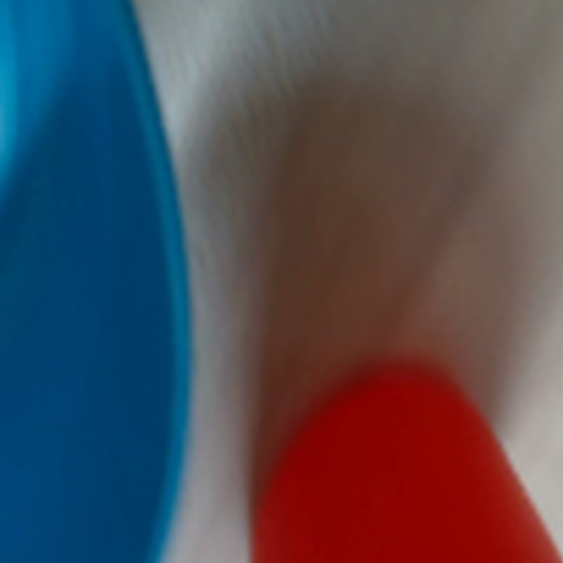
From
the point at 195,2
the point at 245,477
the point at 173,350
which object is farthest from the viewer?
the point at 245,477

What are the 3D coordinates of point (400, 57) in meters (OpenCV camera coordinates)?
(0.017, -0.024, 0.097)

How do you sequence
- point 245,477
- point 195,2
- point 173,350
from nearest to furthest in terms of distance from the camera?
point 173,350 < point 195,2 < point 245,477

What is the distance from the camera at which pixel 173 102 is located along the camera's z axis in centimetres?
9.5

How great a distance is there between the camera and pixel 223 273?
10.9 centimetres

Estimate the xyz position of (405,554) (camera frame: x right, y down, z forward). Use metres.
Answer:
(0.018, 0.029, 0.098)

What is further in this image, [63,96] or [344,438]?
[344,438]

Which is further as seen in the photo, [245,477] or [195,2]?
[245,477]

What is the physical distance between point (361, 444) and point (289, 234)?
30 millimetres

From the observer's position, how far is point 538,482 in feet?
0.488

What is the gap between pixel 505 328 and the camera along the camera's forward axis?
12.6 centimetres

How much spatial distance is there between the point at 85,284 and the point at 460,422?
70mm

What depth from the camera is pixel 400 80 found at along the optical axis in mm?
99

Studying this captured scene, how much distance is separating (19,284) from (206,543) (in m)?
0.064

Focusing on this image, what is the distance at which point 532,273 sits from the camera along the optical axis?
0.121 metres

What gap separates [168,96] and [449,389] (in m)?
0.066

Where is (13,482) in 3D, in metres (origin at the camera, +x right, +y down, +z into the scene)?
(-0.032, 0.018, 0.083)

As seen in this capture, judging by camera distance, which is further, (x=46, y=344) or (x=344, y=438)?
(x=344, y=438)

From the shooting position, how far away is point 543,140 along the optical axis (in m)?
0.108

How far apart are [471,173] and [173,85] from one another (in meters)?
0.048

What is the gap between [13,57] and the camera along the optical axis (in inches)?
3.45

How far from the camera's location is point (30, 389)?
8.5 cm

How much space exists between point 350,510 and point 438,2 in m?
0.058
